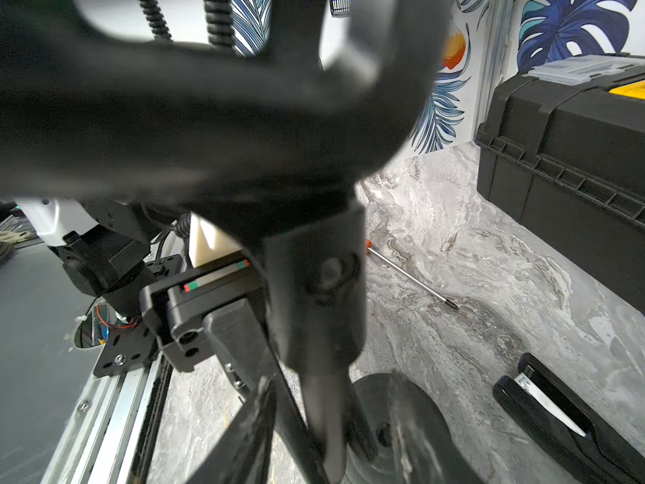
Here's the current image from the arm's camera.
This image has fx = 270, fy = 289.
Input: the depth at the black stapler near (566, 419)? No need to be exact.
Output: 22 cm.
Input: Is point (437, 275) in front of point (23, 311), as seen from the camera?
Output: Yes.
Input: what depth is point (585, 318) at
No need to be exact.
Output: 29 cm.
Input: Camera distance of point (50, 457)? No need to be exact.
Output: 30 cm.
